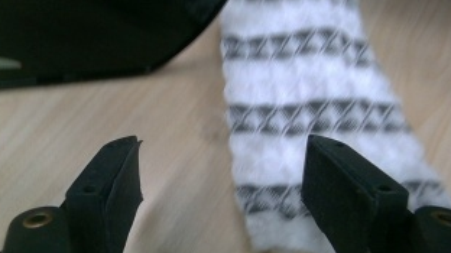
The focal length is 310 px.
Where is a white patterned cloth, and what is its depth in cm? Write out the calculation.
Position in the image: (308, 84)
Edge pixels: (230, 141), (406, 122)
Apparent span = sqrt((406 - 230)**2 + (141 - 122)**2) = 177 px
Physical span ~ 8.8 cm
Distance from the camera = focal length * physical span / apparent span = 310 * 8.8 / 177 = 15.4 cm
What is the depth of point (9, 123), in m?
0.14
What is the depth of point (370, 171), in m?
0.08
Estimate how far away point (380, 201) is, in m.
0.07
